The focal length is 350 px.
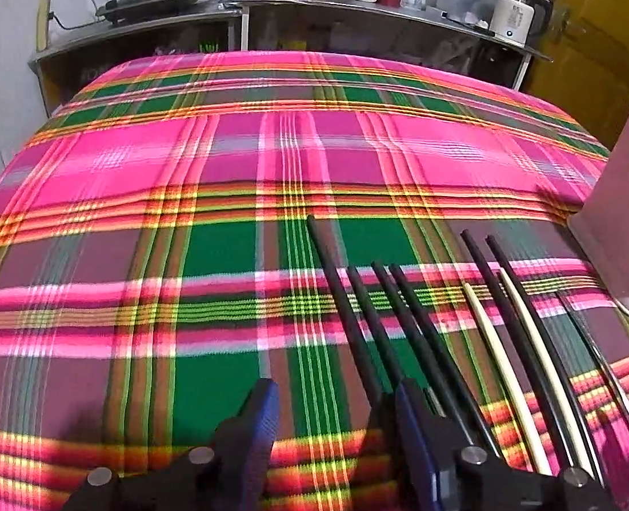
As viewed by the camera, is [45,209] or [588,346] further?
[45,209]

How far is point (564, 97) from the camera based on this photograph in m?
1.170

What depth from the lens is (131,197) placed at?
190mm

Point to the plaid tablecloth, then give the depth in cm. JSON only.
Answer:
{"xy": [172, 270], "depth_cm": 15.6}

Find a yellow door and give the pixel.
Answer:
(624, 12)

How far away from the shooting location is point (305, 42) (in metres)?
1.229

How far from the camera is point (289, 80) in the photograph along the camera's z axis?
1.108ft

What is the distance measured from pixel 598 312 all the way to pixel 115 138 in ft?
1.197

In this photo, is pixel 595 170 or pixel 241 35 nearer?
pixel 595 170

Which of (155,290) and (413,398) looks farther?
(155,290)

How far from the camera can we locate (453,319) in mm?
150

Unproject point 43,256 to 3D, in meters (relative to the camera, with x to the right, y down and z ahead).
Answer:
(-0.154, -0.005, 0.155)

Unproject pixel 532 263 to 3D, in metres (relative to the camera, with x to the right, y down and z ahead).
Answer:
(0.129, 0.002, 0.180)

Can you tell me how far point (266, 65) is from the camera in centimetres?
37.8

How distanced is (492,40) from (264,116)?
3.637ft

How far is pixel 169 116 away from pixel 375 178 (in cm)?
18.3

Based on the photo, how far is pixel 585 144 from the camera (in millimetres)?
368

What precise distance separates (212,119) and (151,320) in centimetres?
18.6

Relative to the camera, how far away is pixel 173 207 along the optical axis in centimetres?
18.5
